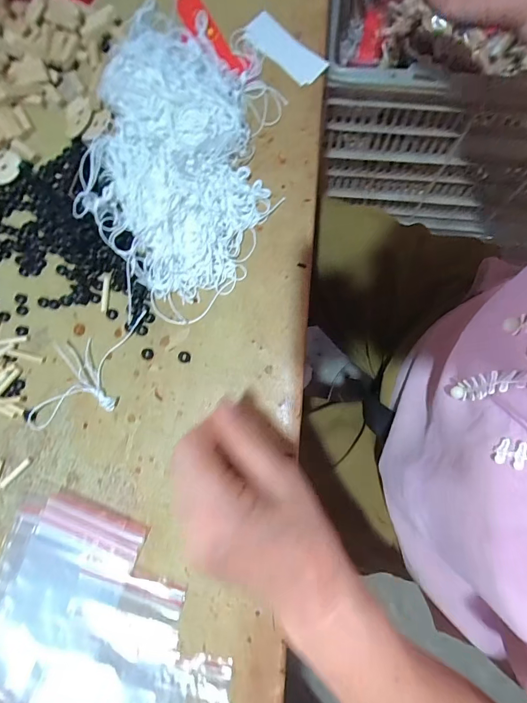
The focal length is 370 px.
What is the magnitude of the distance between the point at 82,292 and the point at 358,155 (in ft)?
1.510

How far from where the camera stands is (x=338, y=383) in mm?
1086

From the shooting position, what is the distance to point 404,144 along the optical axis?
535mm

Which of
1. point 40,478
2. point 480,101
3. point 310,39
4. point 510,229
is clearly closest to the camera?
point 40,478

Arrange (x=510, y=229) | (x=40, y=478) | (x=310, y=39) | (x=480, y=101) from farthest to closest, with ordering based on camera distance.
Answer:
(x=510, y=229), (x=480, y=101), (x=310, y=39), (x=40, y=478)

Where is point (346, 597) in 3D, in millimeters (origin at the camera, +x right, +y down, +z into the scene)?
(44, 131, 197)

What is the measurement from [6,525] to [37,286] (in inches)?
7.93

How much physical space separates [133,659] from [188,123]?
42.4 cm

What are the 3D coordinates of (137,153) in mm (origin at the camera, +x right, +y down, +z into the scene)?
(-105, -165, 309)

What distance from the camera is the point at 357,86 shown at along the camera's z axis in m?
0.436

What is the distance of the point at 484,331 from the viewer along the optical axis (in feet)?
0.934

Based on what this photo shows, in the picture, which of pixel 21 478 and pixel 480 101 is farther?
pixel 480 101

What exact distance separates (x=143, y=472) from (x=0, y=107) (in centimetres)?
37.1

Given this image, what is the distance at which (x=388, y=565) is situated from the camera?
1.346 ft

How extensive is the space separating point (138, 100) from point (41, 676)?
17.71 inches

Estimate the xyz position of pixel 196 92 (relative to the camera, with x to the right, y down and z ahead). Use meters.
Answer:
(-0.056, -0.215, 0.307)

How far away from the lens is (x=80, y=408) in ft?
1.014

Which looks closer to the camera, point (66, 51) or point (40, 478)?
point (40, 478)

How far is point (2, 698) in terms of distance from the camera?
0.268 metres

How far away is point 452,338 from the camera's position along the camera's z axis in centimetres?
37.4

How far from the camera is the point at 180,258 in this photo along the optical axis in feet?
1.006

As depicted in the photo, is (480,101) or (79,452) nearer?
(79,452)

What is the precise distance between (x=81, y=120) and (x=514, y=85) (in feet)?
1.534
